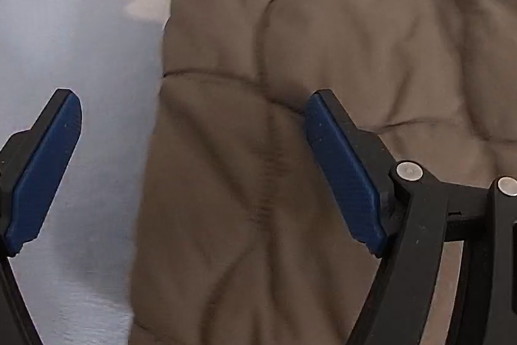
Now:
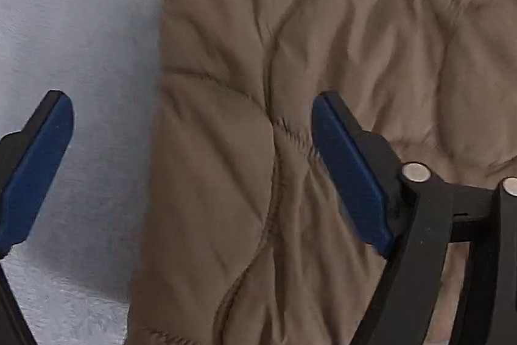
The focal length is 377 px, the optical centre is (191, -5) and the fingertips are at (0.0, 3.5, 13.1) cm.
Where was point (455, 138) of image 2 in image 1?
[485, 114]
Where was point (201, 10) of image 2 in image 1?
[186, 11]
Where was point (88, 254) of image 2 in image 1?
[121, 270]
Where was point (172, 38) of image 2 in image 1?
[167, 48]
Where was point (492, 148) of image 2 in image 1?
out of view
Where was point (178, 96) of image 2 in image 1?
[166, 93]
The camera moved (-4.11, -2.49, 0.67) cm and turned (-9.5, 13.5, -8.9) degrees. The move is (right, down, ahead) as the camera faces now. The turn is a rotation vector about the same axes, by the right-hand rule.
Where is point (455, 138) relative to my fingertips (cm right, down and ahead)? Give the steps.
Match in image 1: (485, 114)
Lens distortion: large, but it has little effect on this depth
With the camera's turn undone = (485, 114) rotated by (9.5, -13.5, 8.9) degrees = (341, 68)
Disparity in x = 341 − 455 = -114 px
Pixels from centre = 341 − 191 = 150 px
Depth = (focal length × move right − pixels from centre × move ahead) / disparity = (377 × (-4.11) − 150 × 0.67) / (-114) = (-1549.47 − 100.5) / (-114) = -1649.97 / (-114) = 14.5 cm
Right of the camera ≈ 13.2 cm
Down from the camera ≈ 7.2 cm
Offset = (right, down, depth) − fingertips = (13.2, 7.2, 14.5) − (0.0, 3.5, 13.1) = (13.2, 3.7, 1.4) cm
Between the fingers? no
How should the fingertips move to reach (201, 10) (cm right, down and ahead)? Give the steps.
Match in image 1: (186, 11)
Lens distortion: small
With the camera's turn undone = (186, 11) rotated by (9.5, -13.5, 8.9) degrees = (97, -60)
Disparity in x = 97 − 201 = -104 px
Pixels from centre = 97 − 191 = -94 px
Depth = (focal length × move right − pixels from centre × move ahead) / disparity = (377 × (-4.11) − (-94) × 0.67) / (-104) = (-1549.47 − (-62.98)) / (-104) = -1486.49 / (-104) = 14.3 cm
Right of the camera = (x − centre x) × depth / focal length = (201 − 191) × 14.3 / 377 = 0.4 cm
Down from the camera = (y − centre y) × depth / focal length = (10 − (-5)) × 14.3 / 377 = 0.6 cm
Offset = (right, down, depth) − fingertips = (0.4, 0.6, 14.3) − (0.0, 3.5, 13.1) = (0.4, -2.9, 1.2) cm
Between the fingers? no
